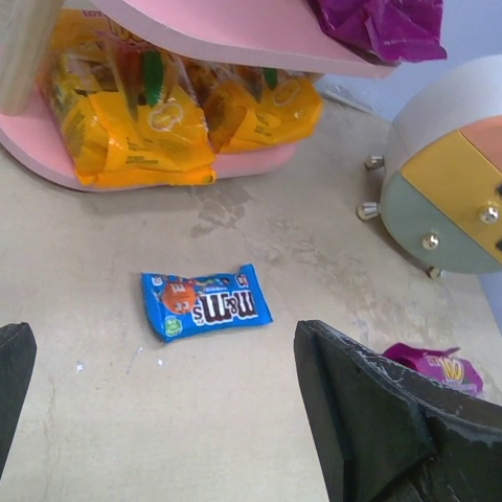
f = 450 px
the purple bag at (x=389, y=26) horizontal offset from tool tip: right 7.1 inches
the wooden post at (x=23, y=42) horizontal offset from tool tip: left 4.3 inches
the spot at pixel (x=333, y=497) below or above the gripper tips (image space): below
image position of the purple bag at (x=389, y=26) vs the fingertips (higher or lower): higher
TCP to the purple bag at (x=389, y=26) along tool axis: 12.7 inches
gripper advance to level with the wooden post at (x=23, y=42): 9.6 inches
